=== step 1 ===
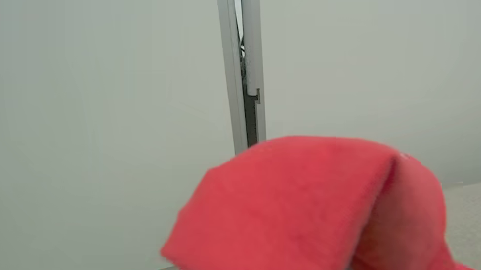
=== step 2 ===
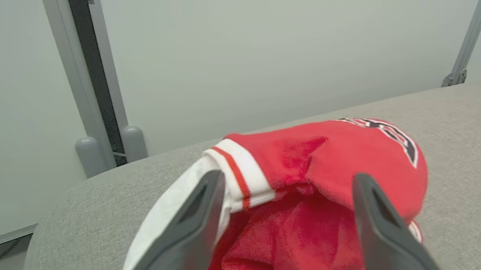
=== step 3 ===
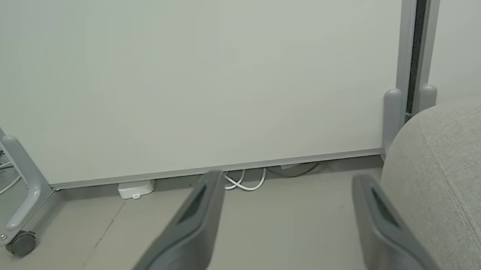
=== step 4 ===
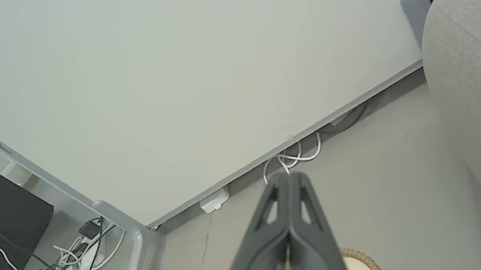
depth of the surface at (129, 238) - 1238 millimeters.
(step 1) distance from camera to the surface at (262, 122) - 727 millimeters.
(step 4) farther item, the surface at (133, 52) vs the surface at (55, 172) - The surface at (55, 172).
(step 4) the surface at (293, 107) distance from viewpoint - 795 millimeters.
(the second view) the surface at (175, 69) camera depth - 659 millimeters.
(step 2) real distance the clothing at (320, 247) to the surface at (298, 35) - 664 millimeters.
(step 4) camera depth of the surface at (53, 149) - 876 millimeters.
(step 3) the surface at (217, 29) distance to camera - 691 millimeters.
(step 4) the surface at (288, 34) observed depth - 697 millimeters.
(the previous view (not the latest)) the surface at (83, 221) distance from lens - 925 millimeters.
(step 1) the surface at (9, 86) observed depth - 617 millimeters.
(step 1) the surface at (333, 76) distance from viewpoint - 710 millimeters.
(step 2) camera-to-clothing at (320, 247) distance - 128 millimeters.
